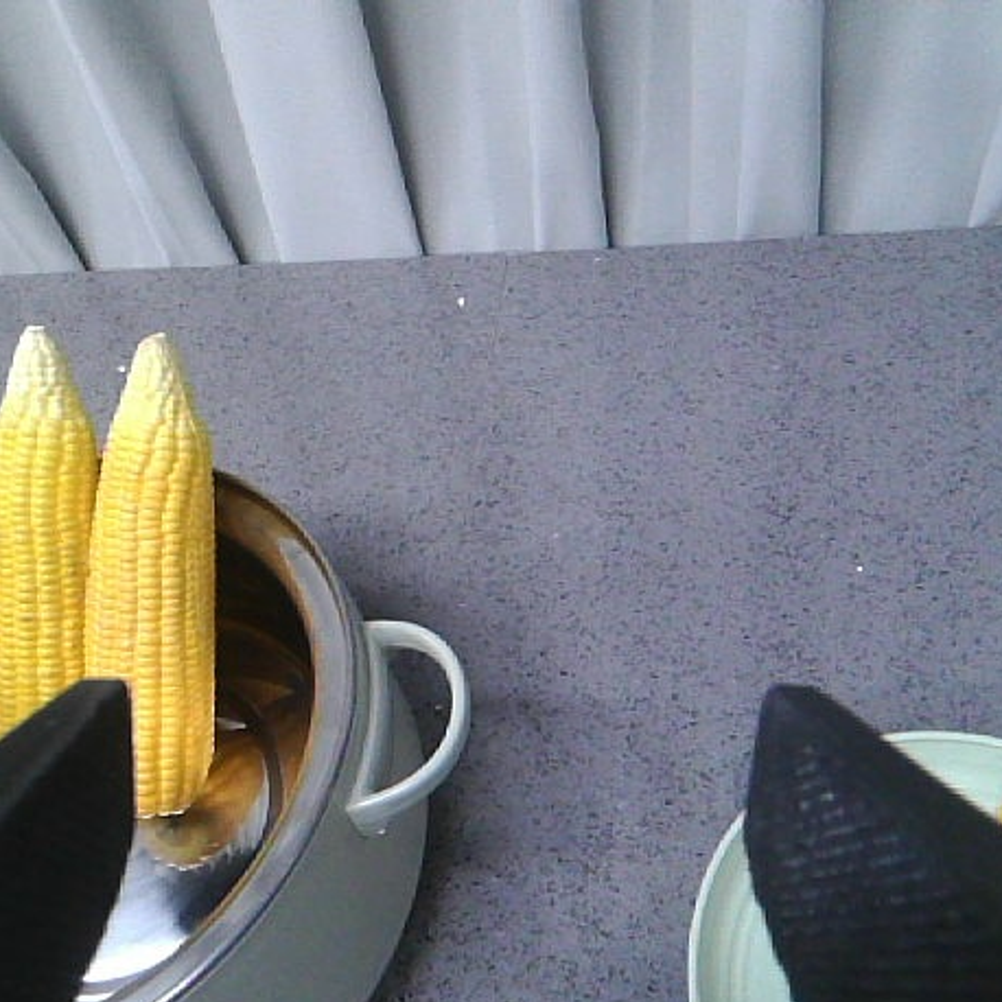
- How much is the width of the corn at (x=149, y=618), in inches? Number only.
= 1.7
